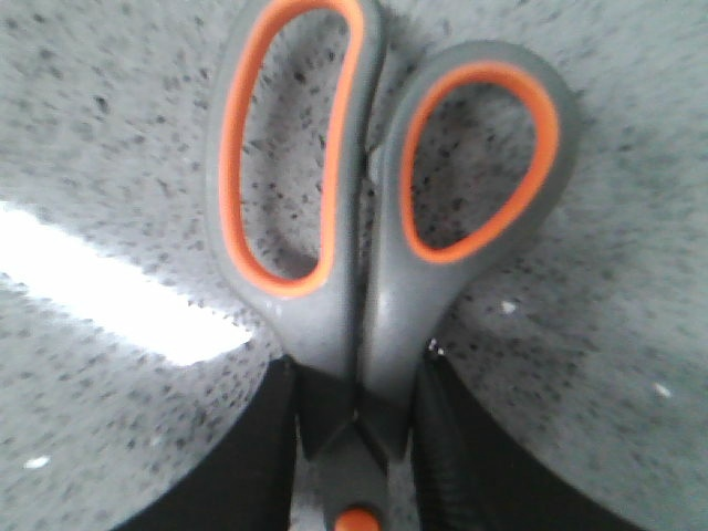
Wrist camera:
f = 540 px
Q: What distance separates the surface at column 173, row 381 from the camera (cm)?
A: 14.0 cm
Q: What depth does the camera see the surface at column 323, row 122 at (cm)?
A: 13.9 cm
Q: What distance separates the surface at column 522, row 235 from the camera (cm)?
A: 12.6 cm
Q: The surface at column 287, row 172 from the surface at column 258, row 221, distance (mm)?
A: 15 mm
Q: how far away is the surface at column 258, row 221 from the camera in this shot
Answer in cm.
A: 14.0 cm
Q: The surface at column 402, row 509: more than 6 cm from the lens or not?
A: Yes
